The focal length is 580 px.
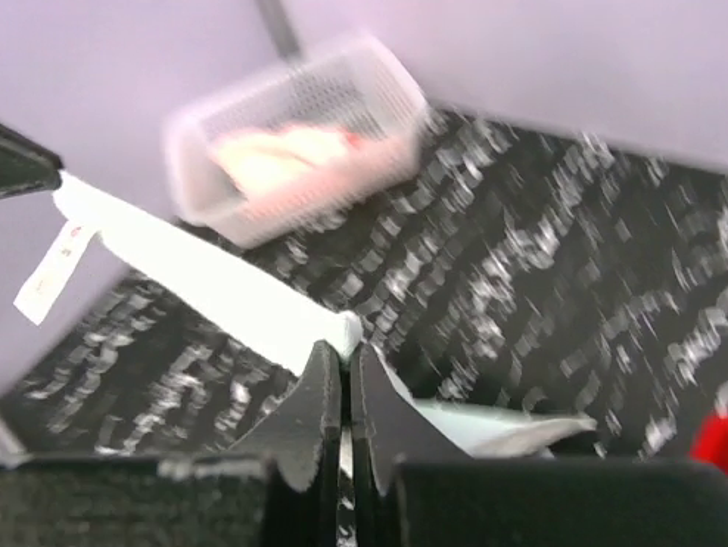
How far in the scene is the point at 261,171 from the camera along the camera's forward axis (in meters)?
0.861

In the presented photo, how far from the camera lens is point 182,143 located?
0.855m

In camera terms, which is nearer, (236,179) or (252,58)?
(236,179)

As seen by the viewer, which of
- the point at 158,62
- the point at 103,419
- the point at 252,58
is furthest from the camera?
the point at 252,58

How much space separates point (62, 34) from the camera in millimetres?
730

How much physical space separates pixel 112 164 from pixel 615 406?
735 millimetres

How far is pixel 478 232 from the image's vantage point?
2.387 feet

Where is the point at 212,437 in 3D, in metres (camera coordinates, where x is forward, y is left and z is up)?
(0.648, 0.171, -0.185)

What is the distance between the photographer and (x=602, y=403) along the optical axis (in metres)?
0.554

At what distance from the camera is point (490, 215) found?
29.05 inches

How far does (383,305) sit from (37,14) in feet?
1.829

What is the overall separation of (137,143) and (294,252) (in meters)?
0.303

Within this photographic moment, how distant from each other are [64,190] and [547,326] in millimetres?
491

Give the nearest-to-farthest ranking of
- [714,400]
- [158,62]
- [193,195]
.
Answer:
[714,400] < [193,195] < [158,62]

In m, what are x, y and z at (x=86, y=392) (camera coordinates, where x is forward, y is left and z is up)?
(0.741, 0.363, -0.156)

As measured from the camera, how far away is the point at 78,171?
810mm

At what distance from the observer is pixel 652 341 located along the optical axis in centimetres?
57.8

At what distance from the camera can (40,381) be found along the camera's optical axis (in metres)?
0.777

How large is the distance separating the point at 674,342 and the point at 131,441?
0.606 m

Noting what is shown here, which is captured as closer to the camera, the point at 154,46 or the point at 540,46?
the point at 540,46

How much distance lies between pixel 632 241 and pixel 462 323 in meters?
0.216

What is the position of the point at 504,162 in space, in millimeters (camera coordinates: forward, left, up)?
(790, -191, 150)
